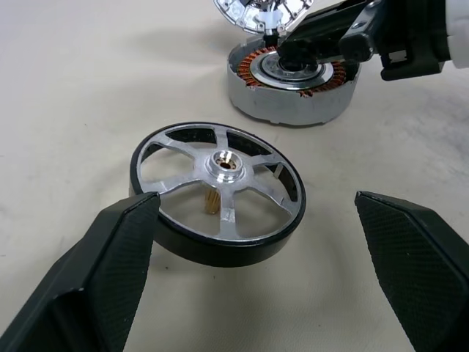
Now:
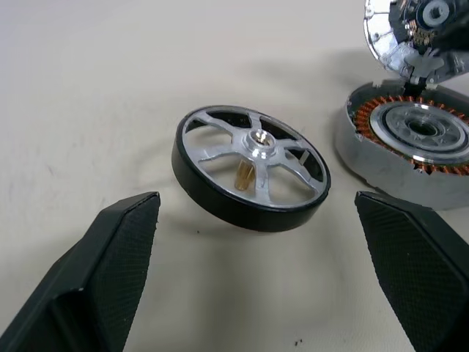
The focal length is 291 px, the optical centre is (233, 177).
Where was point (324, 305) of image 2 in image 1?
[311, 331]
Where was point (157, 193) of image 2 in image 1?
on the gripper
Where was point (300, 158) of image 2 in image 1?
[274, 172]
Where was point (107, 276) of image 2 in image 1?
on the gripper
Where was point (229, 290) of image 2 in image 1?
[208, 325]
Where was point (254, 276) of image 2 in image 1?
[235, 306]
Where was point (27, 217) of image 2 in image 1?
out of view
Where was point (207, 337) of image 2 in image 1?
out of view
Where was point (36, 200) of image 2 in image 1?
out of view
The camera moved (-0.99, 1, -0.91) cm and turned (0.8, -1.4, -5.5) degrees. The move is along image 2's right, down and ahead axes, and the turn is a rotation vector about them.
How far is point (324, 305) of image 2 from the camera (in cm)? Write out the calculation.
Same point in image 1: (311, 331)
Lens distortion: small
With the camera's turn undone = (311, 331) rotated by (-0.8, 1.4, 5.5) degrees = (304, 344)
Disparity in y = 344 - 305 = 39 px
Pixels from centre = 344 - 177 = 167 px
Depth = (focal length · move down - pixels from centre · move ahead) / disparity = (291 · 1 - 167 · (-0.91)) / 39 = (291 - (-151.97)) / 39 = 442.97 / 39 = 11.4 cm
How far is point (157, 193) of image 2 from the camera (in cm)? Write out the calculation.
Same point in image 1: it moves with the camera, so can't triangulate
Estimated depth ≈ 10.6 cm
